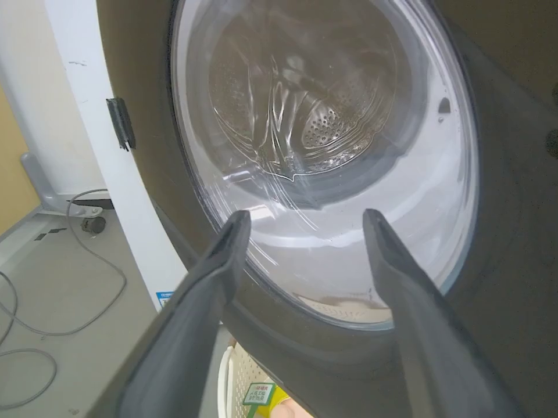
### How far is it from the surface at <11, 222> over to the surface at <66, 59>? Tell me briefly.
Estimated: 0.784 metres.

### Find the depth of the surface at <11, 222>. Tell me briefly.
The depth is 0.877 metres.

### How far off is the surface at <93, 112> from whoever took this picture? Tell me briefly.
That's 0.375 metres.

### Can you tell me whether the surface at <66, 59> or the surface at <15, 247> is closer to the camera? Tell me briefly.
That's the surface at <66, 59>.

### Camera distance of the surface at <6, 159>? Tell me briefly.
I'd estimate 0.852 metres.

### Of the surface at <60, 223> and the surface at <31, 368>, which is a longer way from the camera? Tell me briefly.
The surface at <60, 223> lies farther out.

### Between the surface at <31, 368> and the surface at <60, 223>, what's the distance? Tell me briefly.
I get 0.564 metres.

